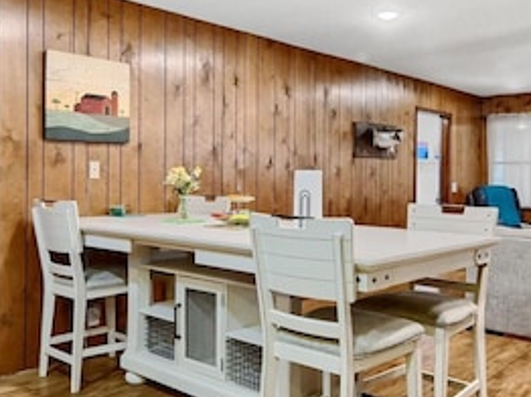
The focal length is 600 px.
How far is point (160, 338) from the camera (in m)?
3.27
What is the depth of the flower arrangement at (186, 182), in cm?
348.2
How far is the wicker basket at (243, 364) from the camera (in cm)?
280.9
